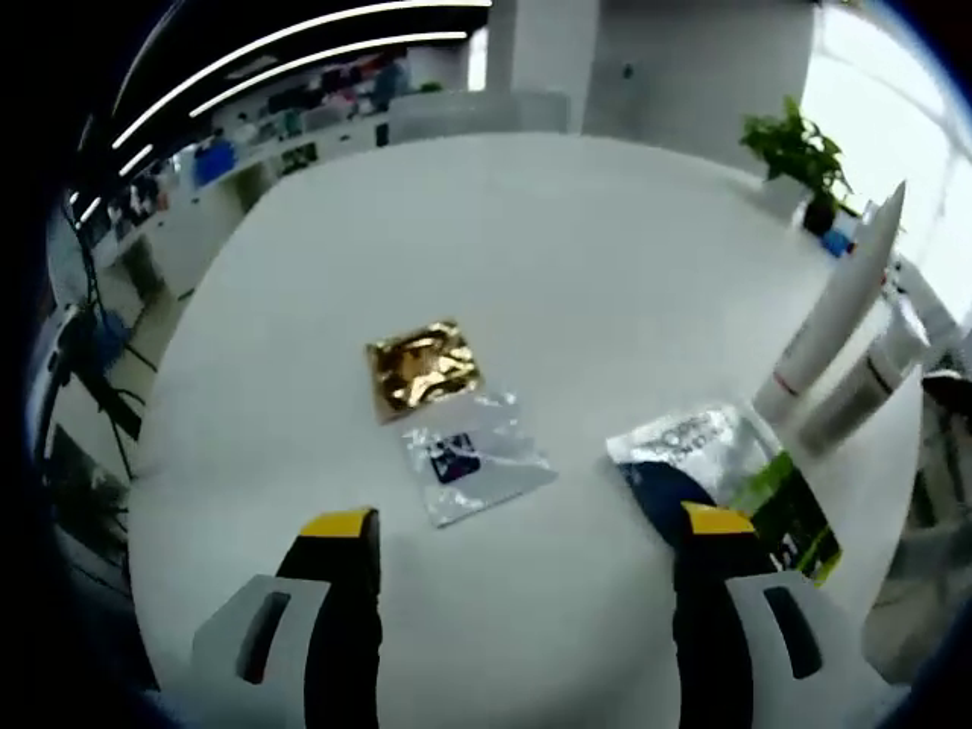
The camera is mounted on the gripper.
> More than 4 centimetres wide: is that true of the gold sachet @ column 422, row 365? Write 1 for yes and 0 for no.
1
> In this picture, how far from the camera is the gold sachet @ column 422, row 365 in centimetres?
19.1 centimetres
